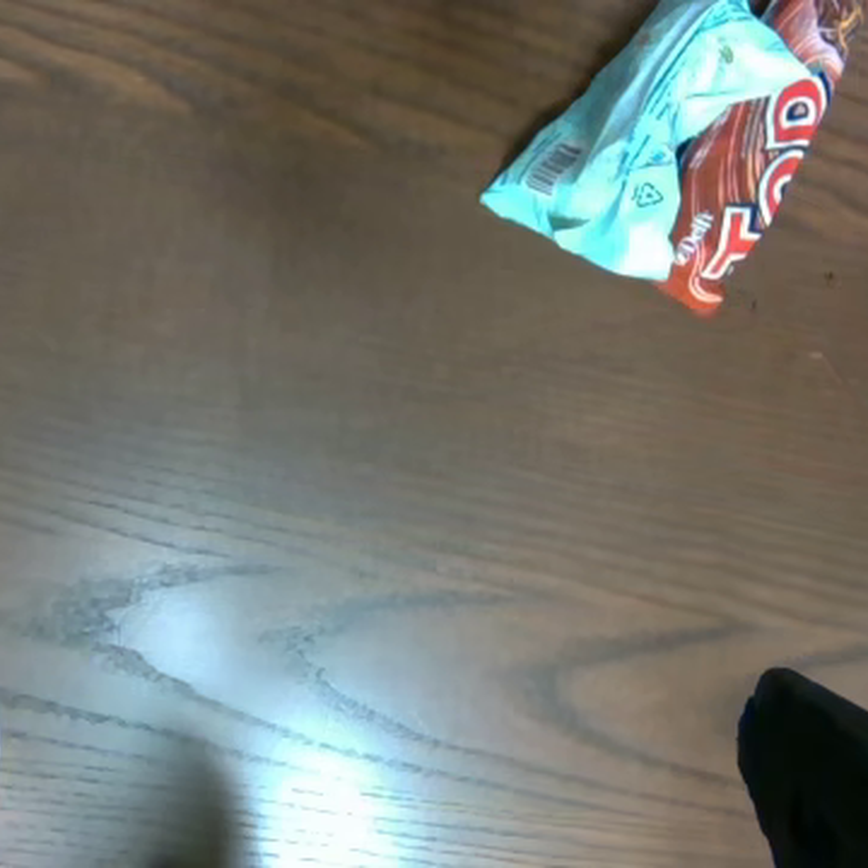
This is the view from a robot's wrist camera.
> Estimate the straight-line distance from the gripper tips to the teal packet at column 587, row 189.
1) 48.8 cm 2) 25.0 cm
2)
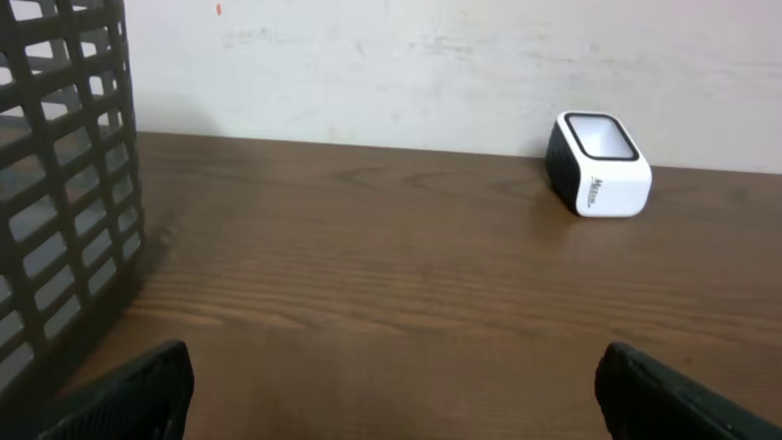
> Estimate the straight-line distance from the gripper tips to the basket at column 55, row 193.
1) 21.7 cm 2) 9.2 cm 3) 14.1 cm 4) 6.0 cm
1)
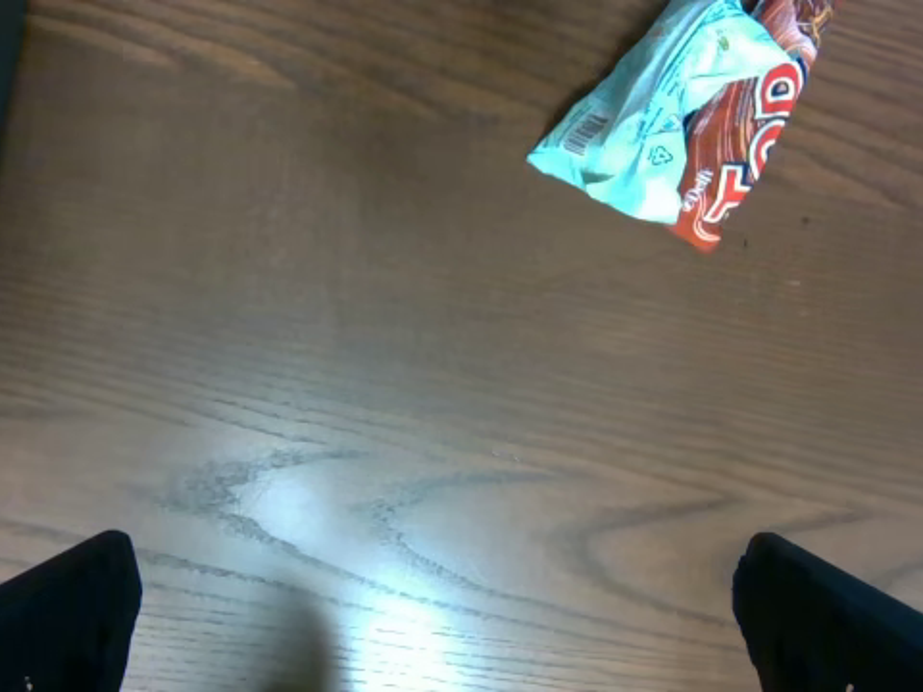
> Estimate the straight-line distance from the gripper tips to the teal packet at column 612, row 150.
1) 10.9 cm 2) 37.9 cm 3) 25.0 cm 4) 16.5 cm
3)
